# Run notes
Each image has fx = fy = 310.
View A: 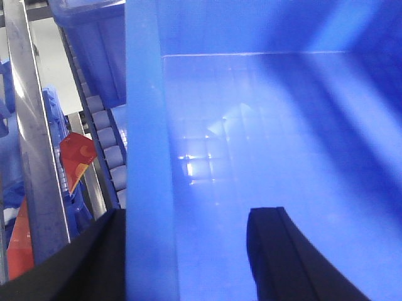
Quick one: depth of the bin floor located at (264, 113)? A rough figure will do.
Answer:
32cm, roughly.
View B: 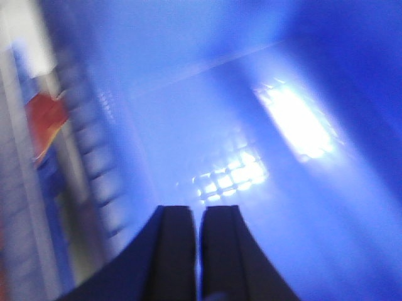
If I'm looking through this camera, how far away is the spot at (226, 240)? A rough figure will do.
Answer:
Depth: 9cm.
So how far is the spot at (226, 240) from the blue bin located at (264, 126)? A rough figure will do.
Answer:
Roughly 30cm in a straight line.
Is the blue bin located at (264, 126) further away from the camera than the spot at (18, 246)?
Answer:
yes
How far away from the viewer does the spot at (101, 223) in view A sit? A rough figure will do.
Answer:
It's 10cm away.
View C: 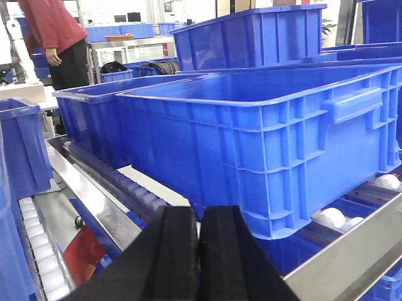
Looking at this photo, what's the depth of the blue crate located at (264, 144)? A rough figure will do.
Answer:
Roughly 33cm from the viewpoint.
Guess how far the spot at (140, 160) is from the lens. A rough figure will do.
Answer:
Its depth is about 64cm.
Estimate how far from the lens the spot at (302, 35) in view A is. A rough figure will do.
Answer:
It's 34cm away.
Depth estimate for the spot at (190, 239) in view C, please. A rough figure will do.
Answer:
About 9cm.
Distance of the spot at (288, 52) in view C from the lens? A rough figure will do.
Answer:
About 95cm.
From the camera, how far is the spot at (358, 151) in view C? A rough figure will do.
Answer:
Estimated at 44cm.
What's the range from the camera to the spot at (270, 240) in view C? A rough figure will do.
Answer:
Somewhere near 36cm.
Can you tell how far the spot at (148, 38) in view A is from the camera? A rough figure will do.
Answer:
The spot at (148, 38) in view A sits about 19cm away.
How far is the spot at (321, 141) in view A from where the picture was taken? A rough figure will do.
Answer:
It's about 31cm away.
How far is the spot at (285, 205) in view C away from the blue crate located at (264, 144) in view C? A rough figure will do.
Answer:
About 8cm.
